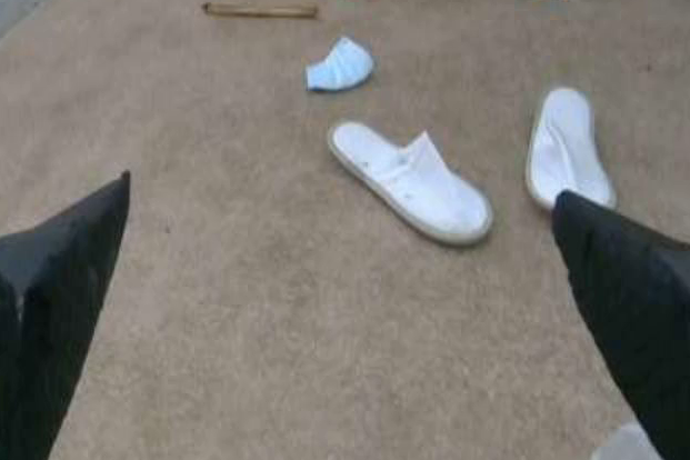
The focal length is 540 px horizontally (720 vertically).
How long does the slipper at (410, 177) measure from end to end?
~23.9 cm
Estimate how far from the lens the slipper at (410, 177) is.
~72.3 cm
